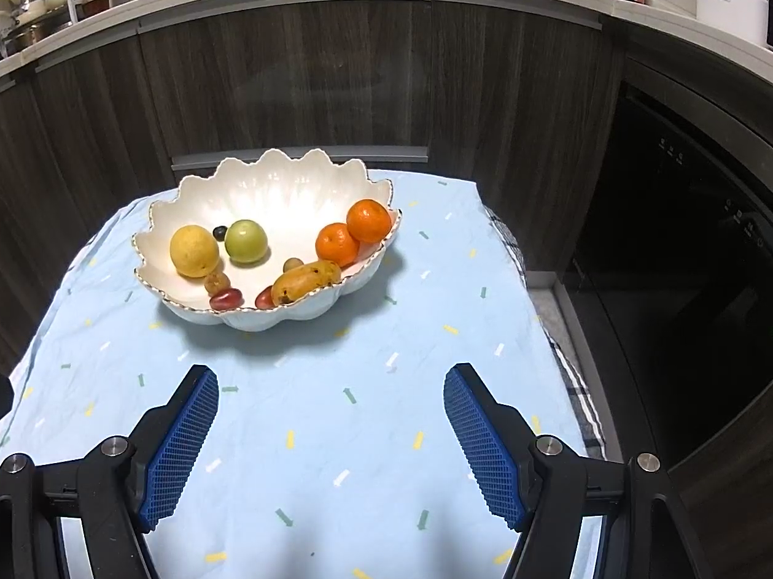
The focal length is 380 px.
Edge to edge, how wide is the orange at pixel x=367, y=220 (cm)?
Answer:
Looks like 4.4 cm.
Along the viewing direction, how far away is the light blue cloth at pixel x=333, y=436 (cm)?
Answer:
It's 26.8 cm away.
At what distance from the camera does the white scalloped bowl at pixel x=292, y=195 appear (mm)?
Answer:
The camera is 482 mm from the white scalloped bowl at pixel x=292, y=195.
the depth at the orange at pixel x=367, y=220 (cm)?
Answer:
Estimated at 36.2 cm.
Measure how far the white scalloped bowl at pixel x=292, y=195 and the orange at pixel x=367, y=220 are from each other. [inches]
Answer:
Around 6.1 in.
